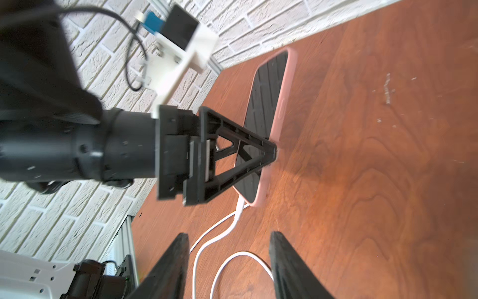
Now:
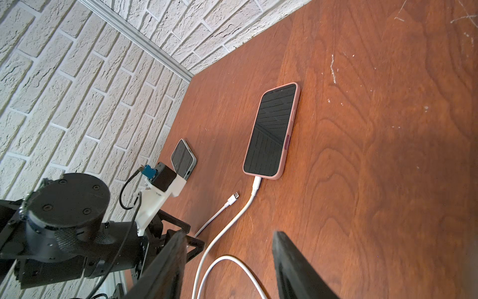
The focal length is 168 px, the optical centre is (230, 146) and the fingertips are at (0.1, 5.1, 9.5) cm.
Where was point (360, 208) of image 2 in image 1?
[405, 236]
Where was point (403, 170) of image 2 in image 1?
[462, 207]
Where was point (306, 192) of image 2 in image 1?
[342, 208]
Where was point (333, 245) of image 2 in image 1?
[369, 266]
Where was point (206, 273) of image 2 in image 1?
[221, 266]
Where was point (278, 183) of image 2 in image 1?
[311, 193]
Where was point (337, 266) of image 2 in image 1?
[371, 287]
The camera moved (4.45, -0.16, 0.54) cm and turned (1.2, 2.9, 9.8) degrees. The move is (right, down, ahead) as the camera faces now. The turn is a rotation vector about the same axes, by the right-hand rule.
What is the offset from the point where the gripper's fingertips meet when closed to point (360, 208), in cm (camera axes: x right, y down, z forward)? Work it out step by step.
Same point in image 1: (405, 236)
Lens distortion: small
Without the rotation = (405, 236) rotated by (-1.2, -2.9, -9.8) degrees = (402, 207)
Disparity in x = 402 - 360 = 42 px
Pixels from centre = 402 - 230 = 172 px
Depth = (focal length * move right - pixels from centre * move ahead) / disparity = (168 * 4.45 - 172 * 0.54) / 42 = (747.6 - 92.88) / 42 = 654.72 / 42 = 15.6 cm
Right of the camera ≈ 12.1 cm
Down from the camera ≈ 5.4 cm
Offset = (right, down, depth) - fingertips = (12.1, 5.4, 15.6) - (0.1, 5.1, 9.5) = (12.0, 0.3, 6.1) cm
Would the fingertips close on that exact spot? no
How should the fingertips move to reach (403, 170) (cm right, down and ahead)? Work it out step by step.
Same point in image 1: (462, 207)
Lens distortion: small
Without the rotation = (462, 207) rotated by (-1.2, -2.9, -9.8) degrees = (447, 169)
Disparity in x = 447 - 403 = 44 px
Pixels from centre = 447 - 230 = 217 px
Depth = (focal length * move right - pixels from centre * move ahead) / disparity = (168 * 4.45 - 217 * 0.54) / 44 = (747.6 - 117.18) / 44 = 630.42 / 44 = 14.3 cm
Right of the camera ≈ 14.9 cm
Down from the camera ≈ 1.9 cm
Offset = (right, down, depth) - fingertips = (14.9, 1.9, 14.3) - (0.1, 5.1, 9.5) = (14.8, -3.2, 4.8) cm
Would the fingertips close on that exact spot? no
